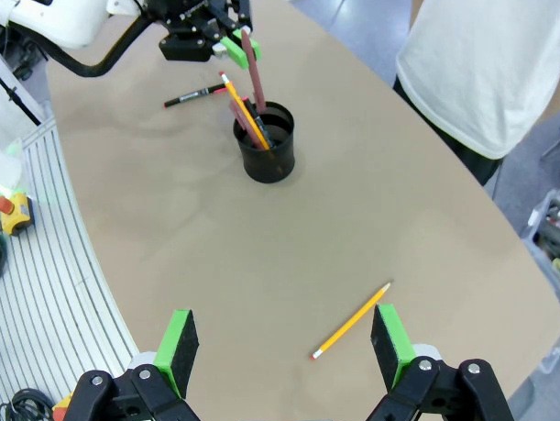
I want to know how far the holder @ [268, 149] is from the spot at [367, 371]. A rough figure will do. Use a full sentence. The 3D distance between the holder @ [268, 149] and the spot at [367, 371] comes to 33 cm.
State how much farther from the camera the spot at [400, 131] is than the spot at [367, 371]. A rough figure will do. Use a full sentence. The depth of the spot at [400, 131] exceeds that of the spot at [367, 371] by 14 cm.
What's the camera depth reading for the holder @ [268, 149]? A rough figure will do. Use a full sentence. The distance from the camera to the holder @ [268, 149] comes out to 43 cm.
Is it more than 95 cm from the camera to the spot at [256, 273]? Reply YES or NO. NO
